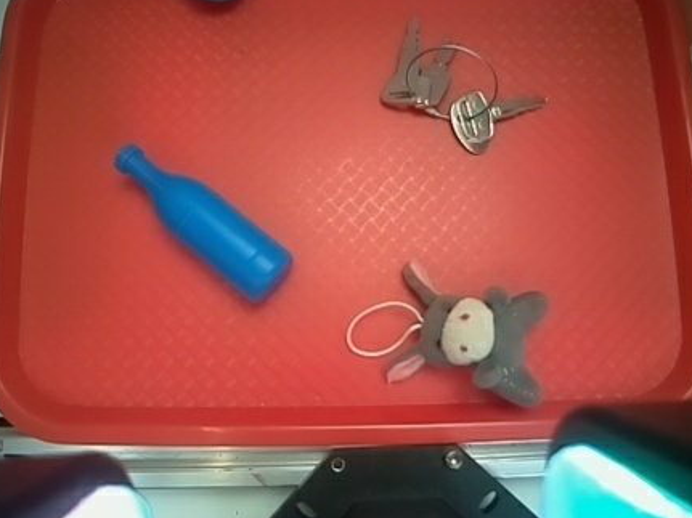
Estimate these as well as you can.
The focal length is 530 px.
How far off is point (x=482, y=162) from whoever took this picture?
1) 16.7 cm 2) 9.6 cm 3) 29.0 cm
3

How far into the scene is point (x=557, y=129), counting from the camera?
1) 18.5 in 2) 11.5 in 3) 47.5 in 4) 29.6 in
2

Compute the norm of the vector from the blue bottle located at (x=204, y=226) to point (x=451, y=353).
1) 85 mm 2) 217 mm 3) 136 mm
3

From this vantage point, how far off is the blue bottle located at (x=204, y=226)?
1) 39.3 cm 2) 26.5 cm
2

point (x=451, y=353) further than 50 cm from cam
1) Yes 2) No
2

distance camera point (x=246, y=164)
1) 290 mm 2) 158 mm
1

